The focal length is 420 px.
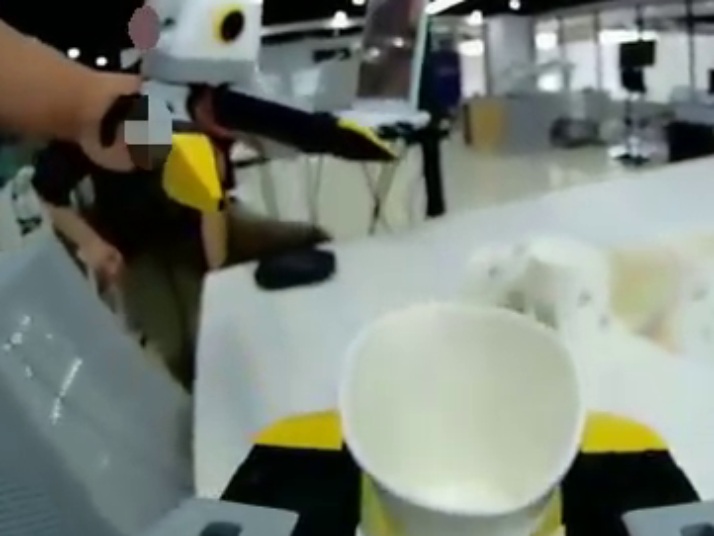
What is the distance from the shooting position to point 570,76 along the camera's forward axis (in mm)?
5016

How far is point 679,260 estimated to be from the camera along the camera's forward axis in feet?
0.722

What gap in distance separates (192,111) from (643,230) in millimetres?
518

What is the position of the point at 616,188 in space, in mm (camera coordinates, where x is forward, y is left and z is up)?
(622, -448, 135)

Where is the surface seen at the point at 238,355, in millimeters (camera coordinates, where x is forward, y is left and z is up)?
(343, 103, -74)

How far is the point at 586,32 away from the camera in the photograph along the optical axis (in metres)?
4.716

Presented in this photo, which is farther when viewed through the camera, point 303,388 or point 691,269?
point 303,388

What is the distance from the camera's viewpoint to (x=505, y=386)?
100 mm

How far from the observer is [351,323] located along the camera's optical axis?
36.8cm

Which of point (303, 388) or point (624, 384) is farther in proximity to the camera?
point (303, 388)

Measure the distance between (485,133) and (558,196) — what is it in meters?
5.048

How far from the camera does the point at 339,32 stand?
579.4cm

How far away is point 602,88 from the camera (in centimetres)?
492.0

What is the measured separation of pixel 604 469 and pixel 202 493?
0.720 ft

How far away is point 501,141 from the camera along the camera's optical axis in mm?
5054

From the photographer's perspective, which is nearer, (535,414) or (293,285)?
(535,414)

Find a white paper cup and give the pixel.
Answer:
[459,428]
